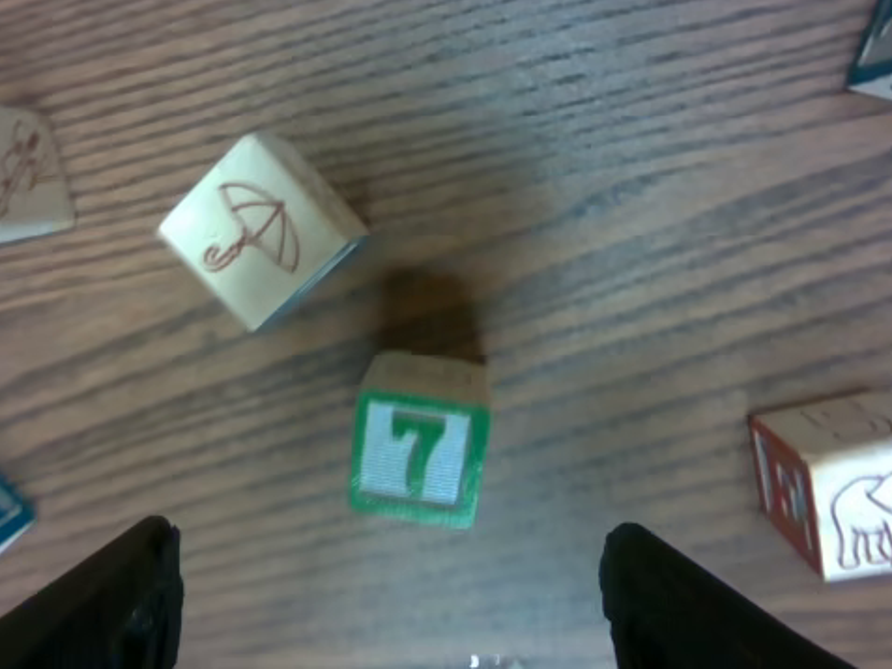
**Question:** If this photo were flipped vertically, which side of the white cube @ (863, 469) would the teal-topped cube @ (421, 434) appear on, left or right? Format: JSON
**Answer:** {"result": "left"}

**Question:** Which way should a wrist camera swing, right or left, to re-center its view from the white cube @ (863, 469) to the teal-topped cube @ (421, 434)? Format: JSON
**Answer:** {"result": "left"}

